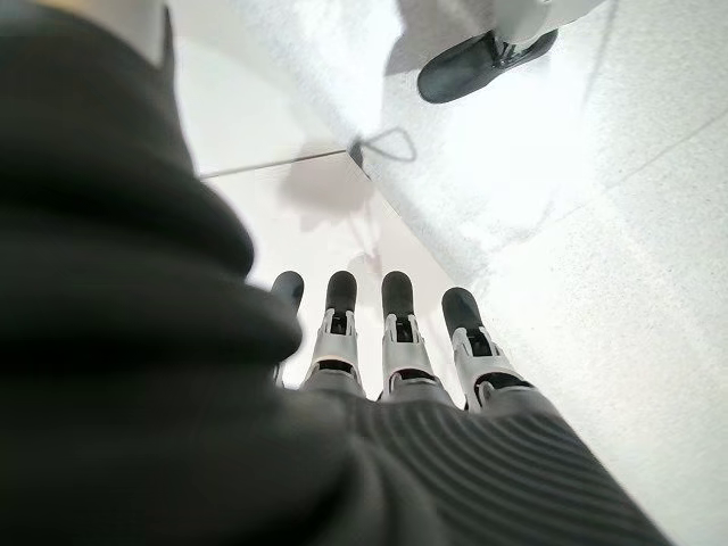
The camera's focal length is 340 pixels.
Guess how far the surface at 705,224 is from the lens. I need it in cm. 45.5 centimetres
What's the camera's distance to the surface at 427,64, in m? 0.478 metres
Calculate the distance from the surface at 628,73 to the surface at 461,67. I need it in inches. 8.3 inches
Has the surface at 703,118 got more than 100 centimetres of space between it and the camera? No
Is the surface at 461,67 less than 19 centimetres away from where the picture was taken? No
